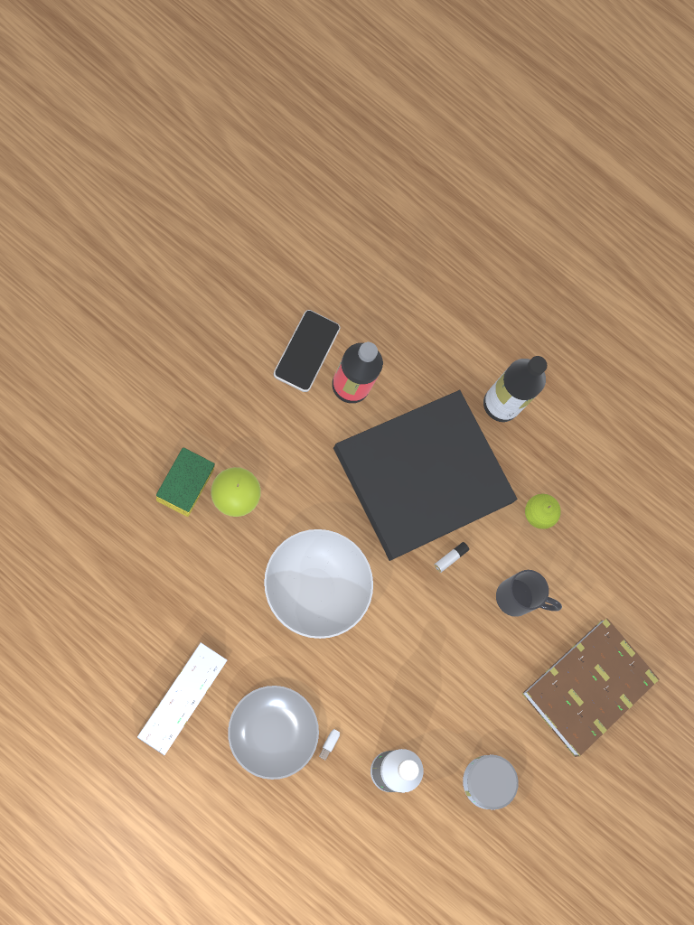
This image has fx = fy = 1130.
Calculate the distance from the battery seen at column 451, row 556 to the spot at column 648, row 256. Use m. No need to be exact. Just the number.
0.7

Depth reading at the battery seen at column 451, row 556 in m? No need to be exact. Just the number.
1.9

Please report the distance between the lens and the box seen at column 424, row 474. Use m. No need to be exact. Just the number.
1.9

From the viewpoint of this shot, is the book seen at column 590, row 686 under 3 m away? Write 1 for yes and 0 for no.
1

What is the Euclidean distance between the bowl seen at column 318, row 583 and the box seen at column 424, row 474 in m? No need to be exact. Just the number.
0.3

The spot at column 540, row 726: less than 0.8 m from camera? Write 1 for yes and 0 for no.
0

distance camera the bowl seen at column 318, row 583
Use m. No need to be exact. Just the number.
1.9

